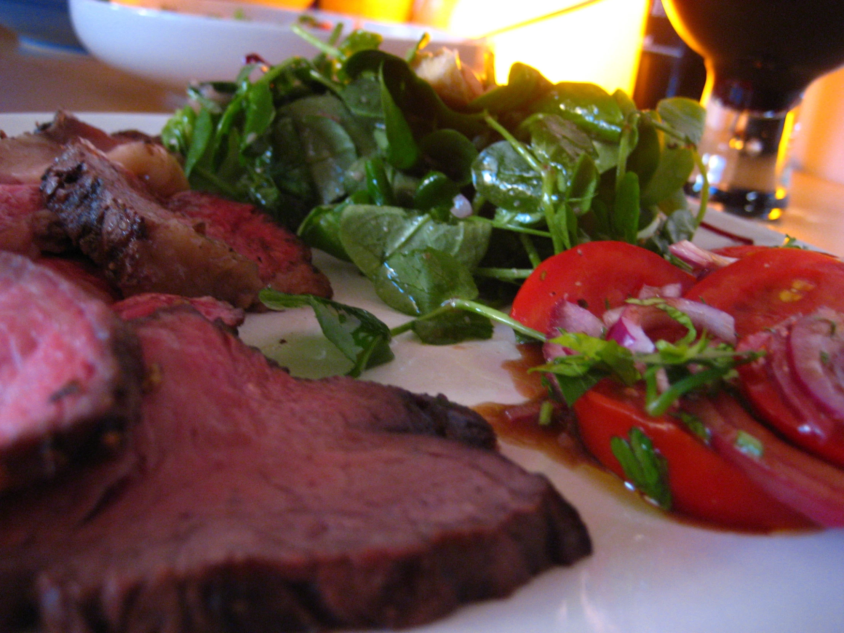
**Question:** Which is nearer to the camera, would you say: the salad green seen at column 440, row 170 or the chopped red onion seen at column 661, row 318?
**Answer:** The chopped red onion

**Question:** How much does the salad green seen at column 440, row 170 measure along its longest side?
**Answer:** About 16.2 cm

**Question:** Estimate the distance that separates the tomato slice seen at column 684, row 460 and the chopped red onion seen at column 661, row 318.
**Answer:** About 3.5 cm

**Question:** What's the camera's distance to the tomato slice seen at column 684, row 460?
**Answer:** About 17.2 cm

**Question:** Roughly how far is the sliced roast beef seen at column 141, row 234 from the salad green seen at column 440, row 170 in the actual scene?
**Answer:** About 9.9 cm

